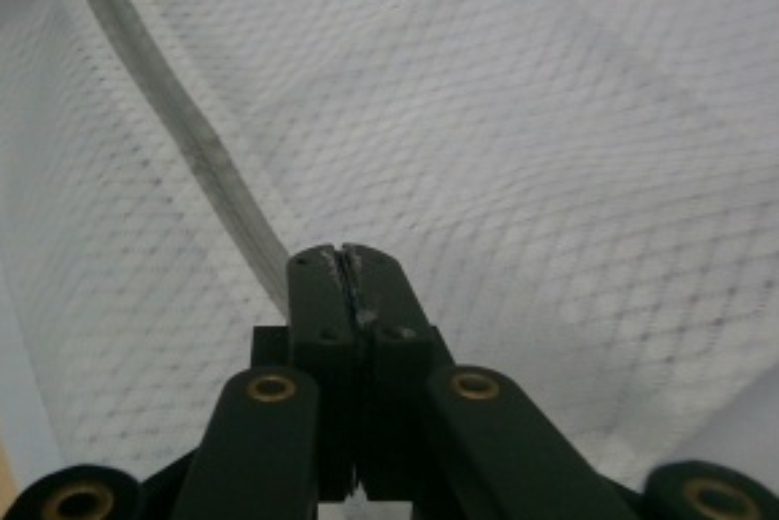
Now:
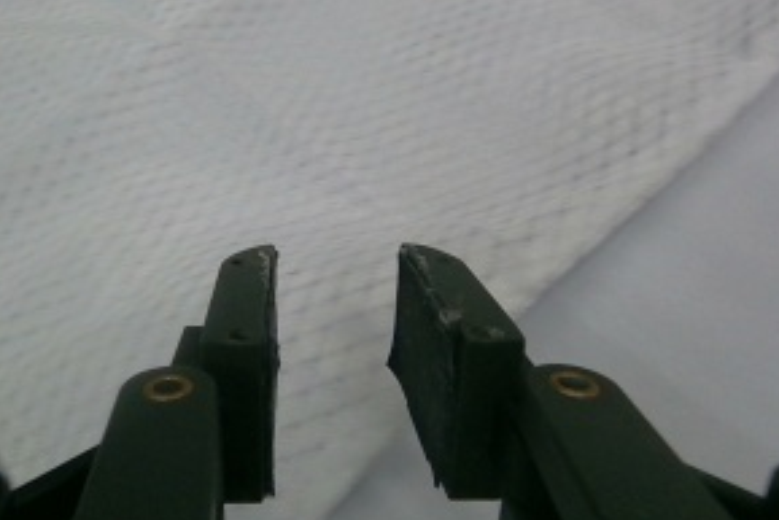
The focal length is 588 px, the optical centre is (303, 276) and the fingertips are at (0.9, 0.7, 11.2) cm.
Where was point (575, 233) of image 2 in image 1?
out of view
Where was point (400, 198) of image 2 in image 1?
[757, 118]
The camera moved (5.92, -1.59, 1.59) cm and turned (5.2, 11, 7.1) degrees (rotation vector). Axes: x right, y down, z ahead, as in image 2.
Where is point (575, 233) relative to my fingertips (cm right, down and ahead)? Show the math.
Match in image 1: out of view, so can't triangulate
Depth ≈ 15.2 cm
Right of the camera = (x - centre x) · depth / focal length = (575 - 303) · 15.2 / 588 = 7.0 cm
Down from the camera = (y - centre y) · depth / focal length = (233 - 276) · 15.2 / 588 = -1.1 cm
Offset = (right, down, depth) - fingertips = (7.0, -1.1, 15.2) - (0.9, 0.7, 11.2) = (6.1, -1.8, 4.0) cm
Is that point where the fingertips would close? no
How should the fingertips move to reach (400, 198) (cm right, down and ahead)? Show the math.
Match in image 1: (757, 118)
Lens distortion: small
Corrected for the turn = (757, 118) rotated by (-5.2, -11, -7.1) degrees = (575, 147)
Parallax in x = 575 - 400 = 175 px
Pixels from centre = 575 - 303 = 272 px
Depth = (focal length · move right - pixels from centre · move ahead) / parallax = (588 · 5.92 - 272 · 1.59) / 175 = (3480.96 - 432.48) / 175 = 3048.48 / 175 = 17.4 cm
Right of the camera = (x - centre x) · depth / focal length = (400 - 303) · 17.4 / 588 = 2.9 cm
Down from the camera = (y - centre y) · depth / focal length = (198 - 276) · 17.4 / 588 = -2.3 cm
Offset = (right, down, depth) - fingertips = (2.9, -2.3, 17.4) - (0.9, 0.7, 11.2) = (2.0, -3.0, 6.2) cm
Is that point where the fingertips would close? no
